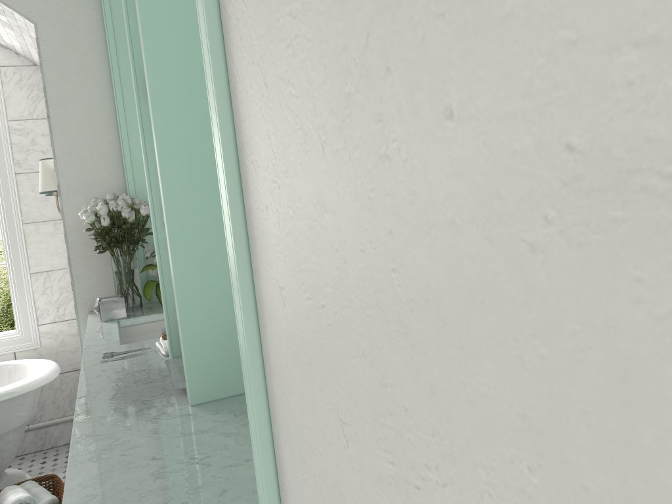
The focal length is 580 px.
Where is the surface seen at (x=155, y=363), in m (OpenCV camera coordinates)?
(-0.62, 0.47, 2.00)

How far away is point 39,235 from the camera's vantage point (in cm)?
426

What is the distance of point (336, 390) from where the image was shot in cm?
51

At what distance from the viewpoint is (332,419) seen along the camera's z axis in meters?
0.53

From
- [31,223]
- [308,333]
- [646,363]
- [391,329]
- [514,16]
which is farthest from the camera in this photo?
[31,223]

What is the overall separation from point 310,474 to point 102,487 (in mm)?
701

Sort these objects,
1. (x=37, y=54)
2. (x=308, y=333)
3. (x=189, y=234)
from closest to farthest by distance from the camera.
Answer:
(x=308, y=333) → (x=189, y=234) → (x=37, y=54)

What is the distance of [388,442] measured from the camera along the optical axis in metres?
0.43

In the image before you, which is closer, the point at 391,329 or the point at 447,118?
the point at 447,118

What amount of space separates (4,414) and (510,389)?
150 inches

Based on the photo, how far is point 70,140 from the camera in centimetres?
323

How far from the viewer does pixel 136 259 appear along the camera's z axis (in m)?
3.32

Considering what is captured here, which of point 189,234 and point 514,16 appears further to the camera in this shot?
point 189,234

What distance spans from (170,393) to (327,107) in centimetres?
142

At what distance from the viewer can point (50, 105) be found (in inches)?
126

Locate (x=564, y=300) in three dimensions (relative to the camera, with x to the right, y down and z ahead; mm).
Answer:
(95, 30, 240)

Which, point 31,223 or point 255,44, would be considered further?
point 31,223

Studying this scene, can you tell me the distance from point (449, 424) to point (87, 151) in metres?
3.32

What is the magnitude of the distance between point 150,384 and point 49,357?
119 inches

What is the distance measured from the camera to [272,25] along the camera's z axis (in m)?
0.55

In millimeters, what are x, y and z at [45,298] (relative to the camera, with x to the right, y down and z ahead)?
(-2141, 521, 4287)

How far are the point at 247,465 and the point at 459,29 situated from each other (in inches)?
42.1

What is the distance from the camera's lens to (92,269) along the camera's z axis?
10.8ft
